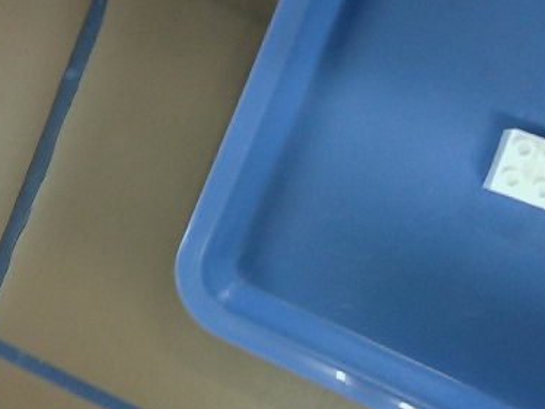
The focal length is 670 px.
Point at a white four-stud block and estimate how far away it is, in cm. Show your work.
Position in the image: (528, 173)
Edges: (518, 200), (541, 137)
Size in pixels = sqrt((541 - 518)^2 + (200 - 137)^2) = 67 px
True size ≈ 3.4 cm
Distance = focal length * true size / size in pixels = 670 * 3.4 / 67 = 34.0 cm
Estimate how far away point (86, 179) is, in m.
0.395
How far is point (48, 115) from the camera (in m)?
0.393
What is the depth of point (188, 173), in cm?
38.5
